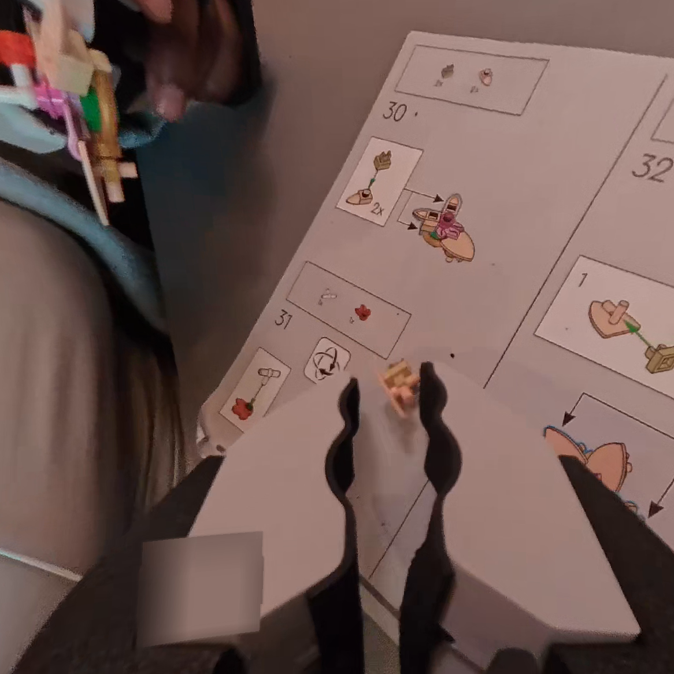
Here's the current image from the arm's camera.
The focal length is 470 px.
[request] Give the depth of the point at (609, 441) relative to the camera. [mm] No need to be exact.
[reply] 107 mm.
[request] Pick the nearer of the point at (267, 147) and the point at (309, 671).
[reply] The point at (309, 671).
[request] How much distance separates the camera from the point at (603, 614) (mm)? No need to be exact.
[reply] 55 mm.
[request] If you measured straight from the point at (309, 671) to the point at (267, 147) with a ruler, what would you get (mm)? No need to be exact.
[reply] 210 mm.
[request] How far from the camera would you say the point at (291, 212) is (mm)? No need to be exact.
[reply] 207 mm.
[request] how far away is the point at (277, 201) from the camera in this shot
[mm] No need to be exact.
[reply] 215 mm.
